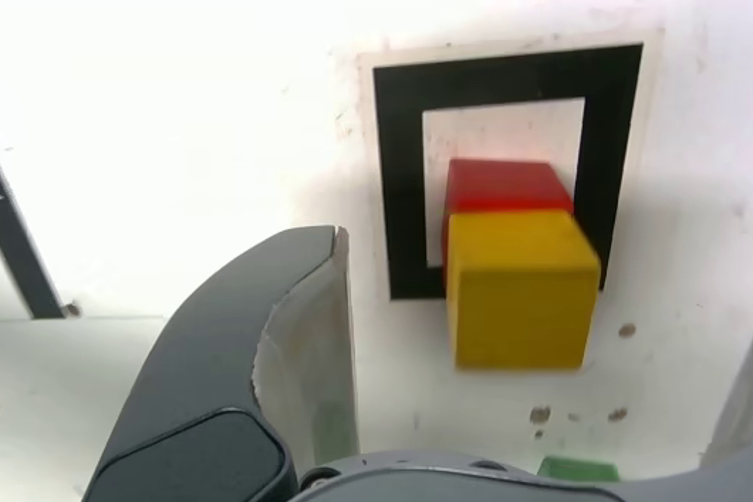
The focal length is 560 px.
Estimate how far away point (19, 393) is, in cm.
32.3
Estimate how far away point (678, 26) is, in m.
0.19
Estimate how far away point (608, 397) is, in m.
0.28
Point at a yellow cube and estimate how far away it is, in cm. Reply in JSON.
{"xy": [523, 269], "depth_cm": 16.3}
